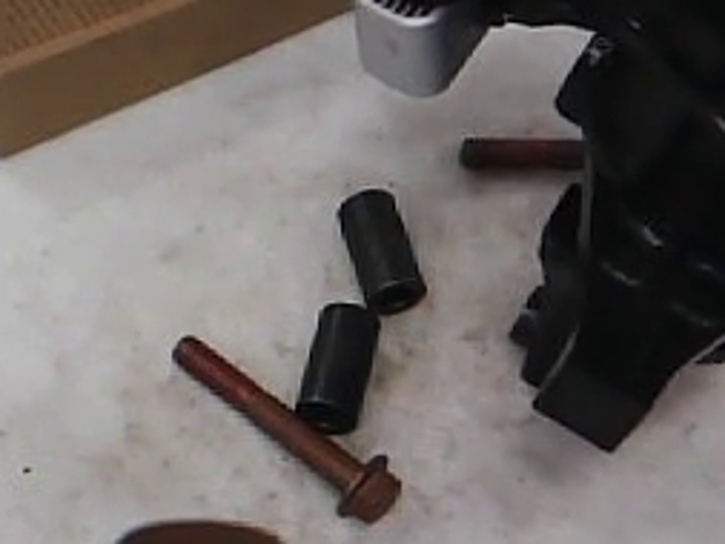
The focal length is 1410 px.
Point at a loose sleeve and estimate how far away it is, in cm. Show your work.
Pixel: (385, 250)
Edges: (361, 193), (401, 313)
Size in the image = sqrt((401 - 361)**2 + (313 - 193)**2) = 126 px
Real size ~ 3.7 cm
Depth = focal length * real size / size in the image = 1410 * 3.7 / 126 = 41.4 cm
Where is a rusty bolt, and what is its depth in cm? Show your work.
Pixel: (279, 428)
Edges: (200, 339), (389, 510)
Size in the image = sqrt((389 - 200)**2 + (510 - 339)**2) = 255 px
Real size ~ 7.2 cm
Depth = focal length * real size / size in the image = 1410 * 7.2 / 255 = 39.8 cm
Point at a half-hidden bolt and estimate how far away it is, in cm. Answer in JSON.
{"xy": [514, 158], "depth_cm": 43.6}
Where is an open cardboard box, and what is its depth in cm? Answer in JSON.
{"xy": [193, 24], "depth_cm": 42.9}
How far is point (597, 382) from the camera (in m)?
0.325
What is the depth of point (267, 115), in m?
0.448
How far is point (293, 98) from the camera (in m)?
0.452
